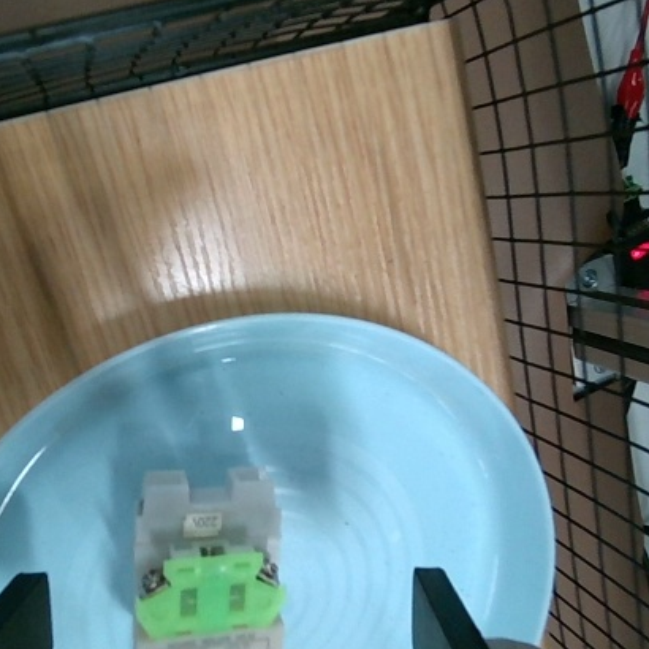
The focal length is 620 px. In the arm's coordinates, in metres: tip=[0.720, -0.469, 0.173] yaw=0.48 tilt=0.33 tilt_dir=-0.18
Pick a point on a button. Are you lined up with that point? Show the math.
Button: pixel (211, 591)
Spot straight below the gripper: (235, 583)
Offset right in the picture ~ -0.007 m
Offset up in the picture ~ 0.004 m
Picture right, in the arm's axes = (cos(yaw), sin(yaw)) = (cos(0.48), sin(0.48)) = (0.887, 0.462)
Picture up, in the arm's axes = (-sin(yaw), cos(yaw)) = (-0.462, 0.887)
Move = offset right * picture right + offset up * picture up = -0.007 * (0.887, 0.462) + 0.004 * (-0.462, 0.887) = (-0.008, 0.000) m
Target = tip + move = (0.720, -0.469) + (-0.008, 0.000) = (0.712, -0.469) m
Distance to move = sqrt((-0.008)**2 + 0.000**2) = 0.008 m
Lined up (within 0.02 m)? 0.008 < 0.02, so yes
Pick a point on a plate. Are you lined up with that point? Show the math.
Plate: pixel (398, 455)
Spot straight below the gripper: (235, 583)
Offset right in the picture ~ 0.056 m
Offset up in the picture ~ 0.021 m
Picture right, in the arm's axes = (cos(yaw), sin(yaw)) = (cos(0.48), sin(0.48)) = (0.887, 0.462)
Picture up, in the arm's axes = (-sin(yaw), cos(yaw)) = (-0.462, 0.887)
Move = offset right * picture right + offset up * picture up = 0.056 * (0.887, 0.462) + 0.021 * (-0.462, 0.887) = (0.040, 0.044) m
Target = tip + move = (0.720, -0.469) + (0.040, 0.044) = (0.760, -0.425) m
Distance to move = sqrt(0.040**2 + 0.044**2) = 0.059 m
Lined up (within 0.02 m)? 0.059 >= 0.02, so no
